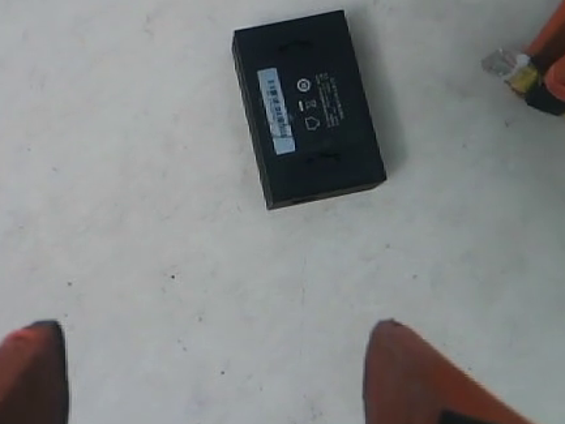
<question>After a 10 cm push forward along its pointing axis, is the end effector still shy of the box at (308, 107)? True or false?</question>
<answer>True</answer>
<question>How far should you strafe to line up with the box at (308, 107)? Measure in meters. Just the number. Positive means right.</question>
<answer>0.041</answer>
